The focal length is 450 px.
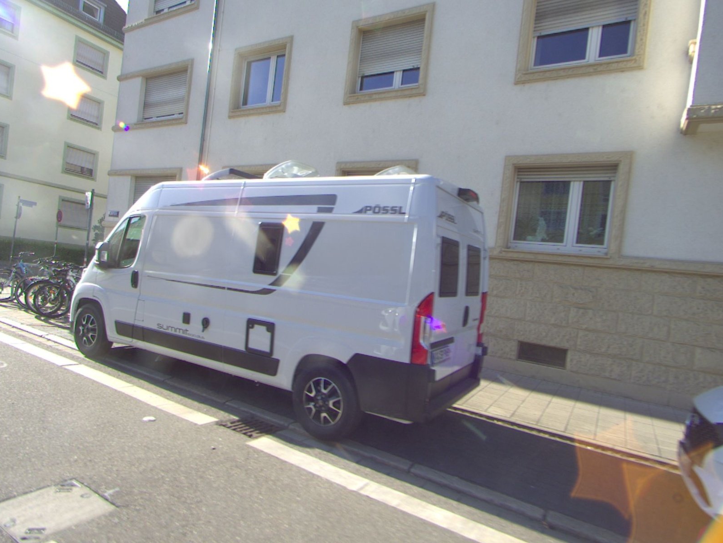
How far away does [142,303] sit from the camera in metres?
5.54

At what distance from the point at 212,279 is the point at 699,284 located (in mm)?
6870

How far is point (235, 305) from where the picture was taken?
15.6ft

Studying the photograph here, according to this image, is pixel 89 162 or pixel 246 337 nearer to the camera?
pixel 246 337

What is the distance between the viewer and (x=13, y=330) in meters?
7.29

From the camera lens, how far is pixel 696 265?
265 inches

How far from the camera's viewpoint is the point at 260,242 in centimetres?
461

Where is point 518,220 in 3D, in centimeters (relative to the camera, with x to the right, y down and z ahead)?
(290, -91, 844)

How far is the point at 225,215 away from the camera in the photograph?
4961 millimetres

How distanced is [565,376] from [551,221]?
8.75ft

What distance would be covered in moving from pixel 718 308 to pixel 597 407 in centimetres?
230

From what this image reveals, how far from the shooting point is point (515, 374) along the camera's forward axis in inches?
309

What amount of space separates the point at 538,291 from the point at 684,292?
6.56 ft

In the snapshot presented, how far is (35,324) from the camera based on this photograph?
7.76 meters

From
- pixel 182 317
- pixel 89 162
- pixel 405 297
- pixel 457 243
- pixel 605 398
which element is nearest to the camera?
pixel 405 297

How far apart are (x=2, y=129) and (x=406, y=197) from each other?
28.5 metres

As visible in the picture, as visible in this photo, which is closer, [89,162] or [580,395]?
[580,395]

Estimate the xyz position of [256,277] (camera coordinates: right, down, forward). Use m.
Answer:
(-1.11, 0.06, 4.66)

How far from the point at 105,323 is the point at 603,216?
7993 mm

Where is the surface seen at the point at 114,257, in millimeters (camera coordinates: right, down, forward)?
(-3473, -194, 6116)

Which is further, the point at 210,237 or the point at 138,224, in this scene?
the point at 138,224

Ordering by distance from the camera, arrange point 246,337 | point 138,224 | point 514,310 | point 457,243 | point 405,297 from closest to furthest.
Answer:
point 405,297 < point 457,243 < point 246,337 < point 138,224 < point 514,310

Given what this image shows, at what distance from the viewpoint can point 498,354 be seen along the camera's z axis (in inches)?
316
